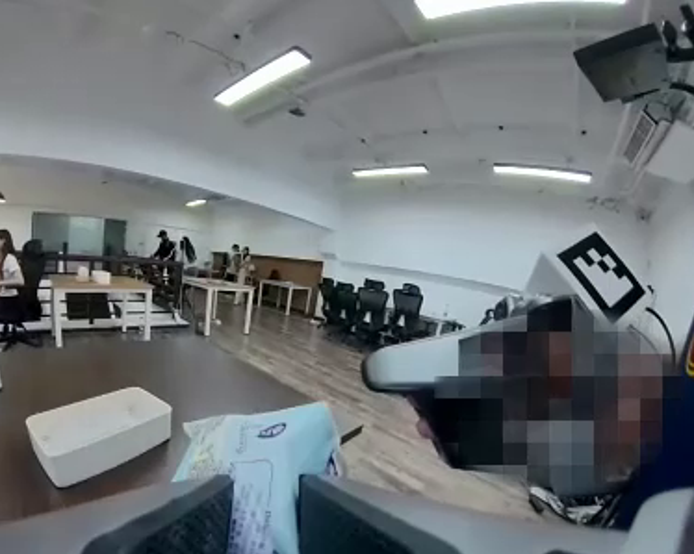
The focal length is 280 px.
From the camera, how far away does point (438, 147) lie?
4.348 metres

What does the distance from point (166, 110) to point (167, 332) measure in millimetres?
3047

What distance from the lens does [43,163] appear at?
2.135 meters

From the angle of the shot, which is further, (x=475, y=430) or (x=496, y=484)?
(x=496, y=484)

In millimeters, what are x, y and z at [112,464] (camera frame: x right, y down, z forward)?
(-314, 251, 237)

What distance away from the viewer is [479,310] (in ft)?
15.736

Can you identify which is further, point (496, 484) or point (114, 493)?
point (496, 484)

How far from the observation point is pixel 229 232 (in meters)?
6.255

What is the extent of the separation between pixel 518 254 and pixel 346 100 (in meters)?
3.398

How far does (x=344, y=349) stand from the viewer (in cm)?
422.9

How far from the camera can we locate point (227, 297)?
631.2 cm

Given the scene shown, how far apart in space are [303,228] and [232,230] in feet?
5.460

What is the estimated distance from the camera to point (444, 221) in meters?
5.142

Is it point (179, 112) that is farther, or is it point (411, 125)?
point (411, 125)

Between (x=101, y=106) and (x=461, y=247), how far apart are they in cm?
557.8

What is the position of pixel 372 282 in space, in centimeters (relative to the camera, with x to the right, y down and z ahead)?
(38.0, 8.0, 439.0)

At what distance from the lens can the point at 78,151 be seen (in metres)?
2.263

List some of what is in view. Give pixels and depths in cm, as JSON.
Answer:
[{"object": "white container", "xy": [99, 428], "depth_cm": 24.5}]
